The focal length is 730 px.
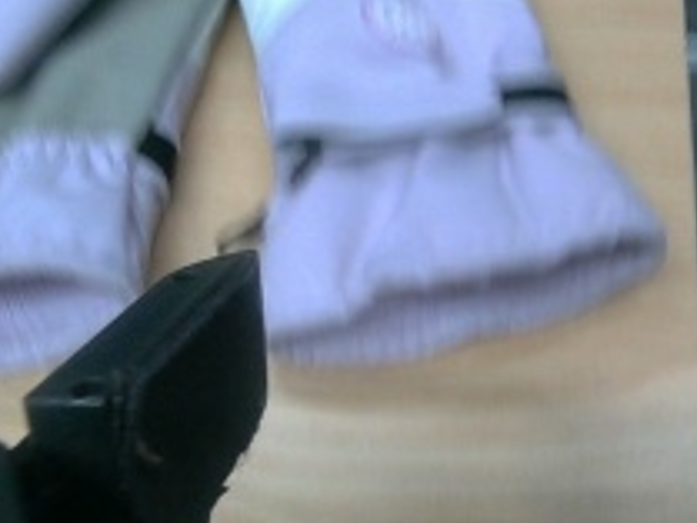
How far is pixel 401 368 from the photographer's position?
0.210 m

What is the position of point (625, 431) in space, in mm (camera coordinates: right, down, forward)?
(75, 46, 187)

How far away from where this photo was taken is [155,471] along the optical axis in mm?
72

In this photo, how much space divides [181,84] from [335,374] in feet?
0.411

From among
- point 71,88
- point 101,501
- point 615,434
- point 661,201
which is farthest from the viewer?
point 71,88

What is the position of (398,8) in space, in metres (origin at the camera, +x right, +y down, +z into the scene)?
(0.018, -0.087, 0.250)

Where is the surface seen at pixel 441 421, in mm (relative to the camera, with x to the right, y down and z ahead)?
(26, 44, 198)

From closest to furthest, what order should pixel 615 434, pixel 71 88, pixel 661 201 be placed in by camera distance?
pixel 615 434
pixel 661 201
pixel 71 88

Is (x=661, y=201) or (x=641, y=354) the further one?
(x=661, y=201)

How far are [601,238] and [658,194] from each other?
2.56 inches

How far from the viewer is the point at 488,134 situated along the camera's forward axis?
214 millimetres

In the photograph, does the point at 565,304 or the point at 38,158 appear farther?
the point at 38,158

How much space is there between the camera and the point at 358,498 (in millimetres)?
189

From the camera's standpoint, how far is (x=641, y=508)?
0.174 m

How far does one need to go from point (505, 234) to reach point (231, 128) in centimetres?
13.4

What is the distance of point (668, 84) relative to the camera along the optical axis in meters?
0.267

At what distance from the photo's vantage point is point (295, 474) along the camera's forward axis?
19.6cm

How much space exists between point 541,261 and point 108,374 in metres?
0.135

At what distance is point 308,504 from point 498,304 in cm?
7.4

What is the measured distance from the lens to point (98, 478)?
0.223 feet

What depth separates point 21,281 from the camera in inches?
8.47

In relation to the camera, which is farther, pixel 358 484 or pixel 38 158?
pixel 38 158

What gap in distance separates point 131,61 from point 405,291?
143 mm
